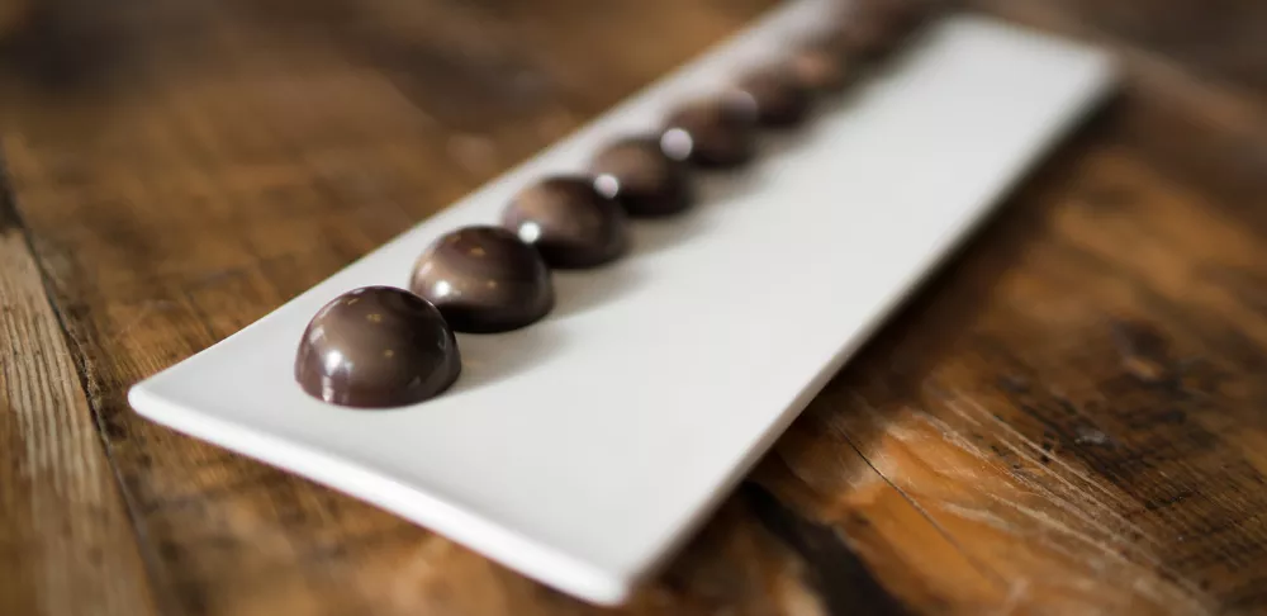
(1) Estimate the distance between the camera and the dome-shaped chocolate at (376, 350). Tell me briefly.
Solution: It's about 282 mm away.
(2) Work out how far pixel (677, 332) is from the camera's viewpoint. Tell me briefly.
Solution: Its depth is about 311 mm.
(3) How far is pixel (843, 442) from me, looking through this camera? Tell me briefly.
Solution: Roughly 301 mm from the viewpoint.
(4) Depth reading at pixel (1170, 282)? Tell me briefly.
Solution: Somewhere near 372 mm.
